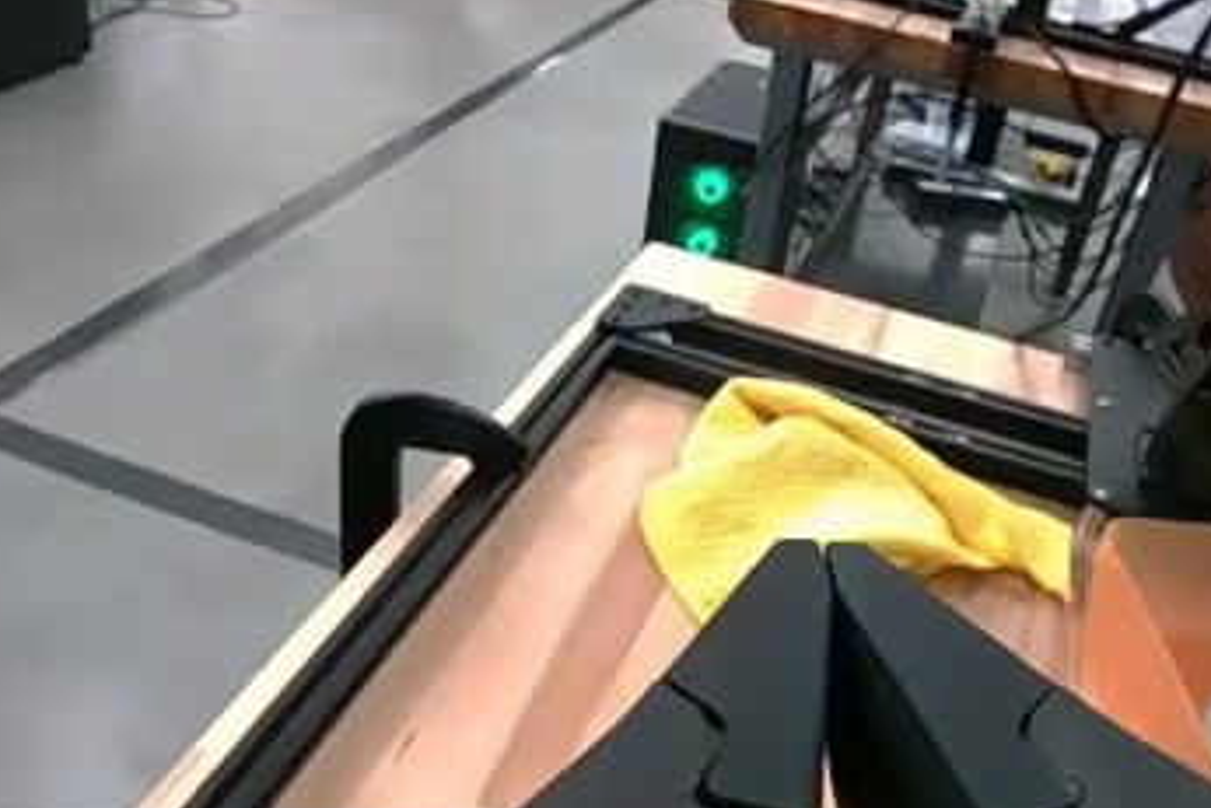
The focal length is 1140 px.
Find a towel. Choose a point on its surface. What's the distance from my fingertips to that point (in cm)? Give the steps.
Where the fingertips would meet: at (841, 600), depth ≈ 11.0 cm
Towel: at (792, 473), depth ≈ 58.7 cm
Forward = object depth - fingertip depth = 58.7 - 11.0 = 47.7 cm
Right of the fingertips ≈ 1.9 cm
Down from the fingertips ≈ 1.8 cm
Distance = sqrt(forward^2 + right^2 + down^2) = sqrt(47.7^2 + 1.9^2 + 1.8^2) = 47.8 cm
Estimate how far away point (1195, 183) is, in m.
1.521
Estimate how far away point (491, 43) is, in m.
3.778
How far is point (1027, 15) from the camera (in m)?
1.623
